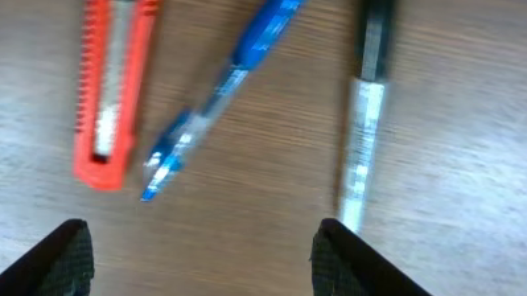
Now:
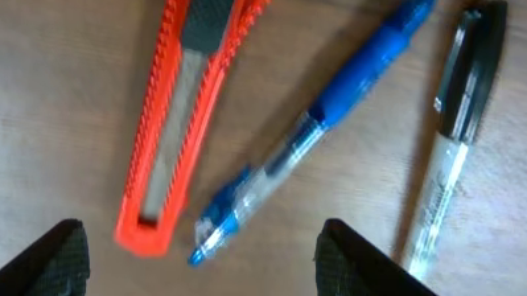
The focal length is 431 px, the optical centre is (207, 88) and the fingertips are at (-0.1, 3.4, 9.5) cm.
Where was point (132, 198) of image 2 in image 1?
[85, 137]
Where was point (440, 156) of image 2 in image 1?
[354, 96]
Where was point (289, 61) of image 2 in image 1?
[210, 8]
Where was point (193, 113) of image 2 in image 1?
[129, 58]
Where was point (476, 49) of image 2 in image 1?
out of view
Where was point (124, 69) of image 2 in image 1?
[67, 18]
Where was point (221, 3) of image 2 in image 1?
out of view
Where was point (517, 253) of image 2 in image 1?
[451, 197]
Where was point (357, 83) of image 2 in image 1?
[270, 30]
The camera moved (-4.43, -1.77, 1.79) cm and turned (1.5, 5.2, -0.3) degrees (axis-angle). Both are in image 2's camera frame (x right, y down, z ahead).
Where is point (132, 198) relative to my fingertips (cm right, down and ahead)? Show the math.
Match in image 1: (85, 137)
Lens distortion: small
With the camera's turn undone = (85, 137) rotated by (-1.5, -5.2, 0.3) degrees = (41, 149)
Disparity in x = 41 - 132 = -91 px
Pixels from centre = 41 - 207 = -166 px
Depth = (focal length · move right - pixels from centre · move ahead) / disparity = (431 · (-4.43) - (-166) · 1.79) / (-91) = (-1909.33 - (-297.14)) / (-91) = -1612.19 / (-91) = 17.7 cm
Right of the camera = (x - centre x) · depth / focal length = (132 - 207) · 17.7 / 431 = -3.1 cm
Down from the camera = (y - centre y) · depth / focal length = (198 - 88) · 17.7 / 431 = 4.5 cm
Offset = (right, down, depth) - fingertips = (-3.1, 4.5, 17.7) - (-0.1, 3.4, 9.5) = (-3.0, 1.1, 8.2) cm
Is that point where the fingertips would close? no
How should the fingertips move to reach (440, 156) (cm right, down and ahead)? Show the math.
Match in image 1: (354, 96)
Lens distortion: small
With the camera's turn undone = (354, 96) rotated by (-1.5, -5.2, 0.3) degrees = (312, 108)
Disparity in x = 312 - 440 = -128 px
Pixels from centre = 312 - 207 = 105 px
Depth = (focal length · move right - pixels from centre · move ahead) / disparity = (431 · (-4.43) - 105 · 1.79) / (-128) = (-1909.33 - 187.95) / (-128) = -2097.28 / (-128) = 16.4 cm
Right of the camera = (x - centre x) · depth / focal length = (440 - 207) · 16.4 / 431 = 8.9 cm
Down from the camera = (y - centre y) · depth / focal length = (156 - 88) · 16.4 / 431 = 2.6 cm
Offset = (right, down, depth) - fingertips = (8.9, 2.6, 16.4) - (-0.1, 3.4, 9.5) = (9.0, -0.8, 6.9) cm
Is that point where the fingertips would close? no
